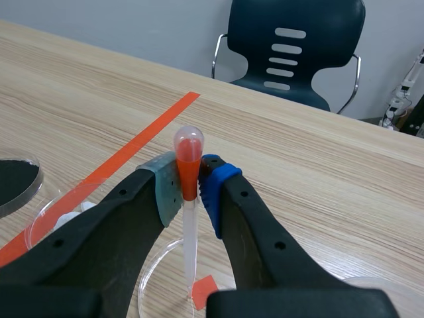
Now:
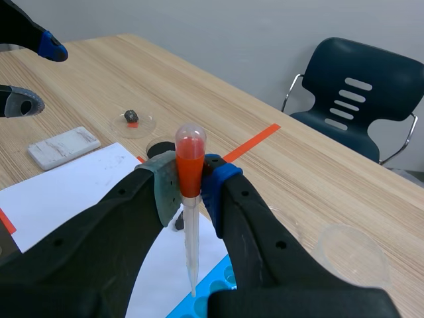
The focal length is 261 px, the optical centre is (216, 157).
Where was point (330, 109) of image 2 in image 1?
[267, 70]
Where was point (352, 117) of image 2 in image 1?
[292, 74]
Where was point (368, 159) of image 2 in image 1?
[329, 113]
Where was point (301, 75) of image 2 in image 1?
[224, 36]
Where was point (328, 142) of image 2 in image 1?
[271, 101]
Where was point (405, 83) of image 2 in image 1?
[340, 20]
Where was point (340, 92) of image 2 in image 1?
[273, 47]
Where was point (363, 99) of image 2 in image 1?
[299, 50]
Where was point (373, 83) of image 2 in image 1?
[305, 29]
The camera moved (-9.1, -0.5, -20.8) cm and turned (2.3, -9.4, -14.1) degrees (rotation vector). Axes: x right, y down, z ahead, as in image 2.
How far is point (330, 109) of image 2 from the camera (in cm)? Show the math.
Same point in image 1: (267, 70)
Lens distortion: small
Without the rotation = (267, 70) rotated by (-2.3, 9.4, 14.1) degrees = (332, 98)
Disparity in y = 98 − 109 = -11 px
Pixels from centre = 98 − 157 = -59 px
Depth = (focal length × move down − pixels from centre × move ahead) ÷ disparity = (261 × (-0.5) − (-59) × (-20.8)) ÷ (-11) = (-130.5 − 1227.2) ÷ (-11) = -1357.7 ÷ (-11) = 123.4 cm
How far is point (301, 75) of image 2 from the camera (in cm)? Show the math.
Same point in image 1: (224, 36)
Lens distortion: small
Without the rotation = (224, 36) rotated by (-2.3, 9.4, 14.1) degrees = (295, 56)
Disparity in y = 56 − 75 = -19 px
Pixels from centre = 56 − 157 = -101 px
Depth = (focal length × move down − pixels from centre × move ahead) ÷ disparity = (261 × (-0.5) − (-101) × (-20.8)) ÷ (-19) = (-130.5 − 2100.8) ÷ (-19) = -2231.3 ÷ (-19) = 117.4 cm
